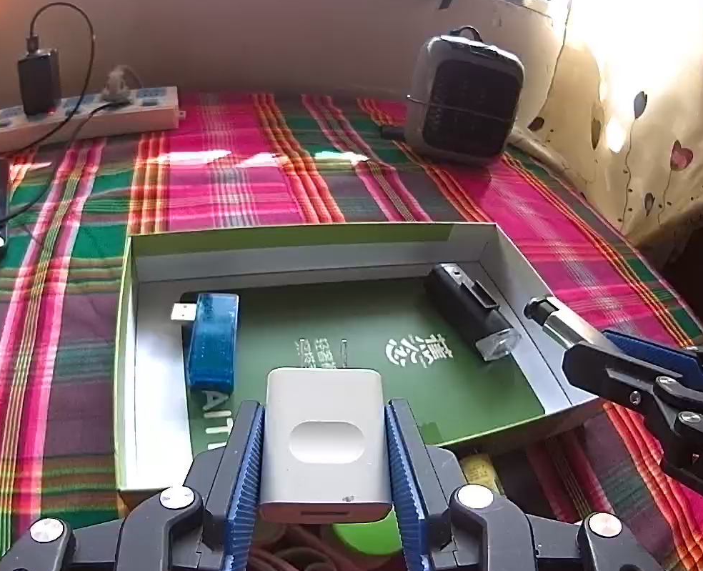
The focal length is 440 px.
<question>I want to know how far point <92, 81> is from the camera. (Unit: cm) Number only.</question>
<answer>46.0</answer>
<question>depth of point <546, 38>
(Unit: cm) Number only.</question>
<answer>56.7</answer>
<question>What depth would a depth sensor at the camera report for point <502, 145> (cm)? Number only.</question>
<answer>44.4</answer>
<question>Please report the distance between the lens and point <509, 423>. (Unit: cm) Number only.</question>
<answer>21.7</answer>
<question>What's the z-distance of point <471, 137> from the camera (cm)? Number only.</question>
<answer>43.4</answer>
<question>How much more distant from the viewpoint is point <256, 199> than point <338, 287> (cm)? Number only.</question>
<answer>6.0</answer>
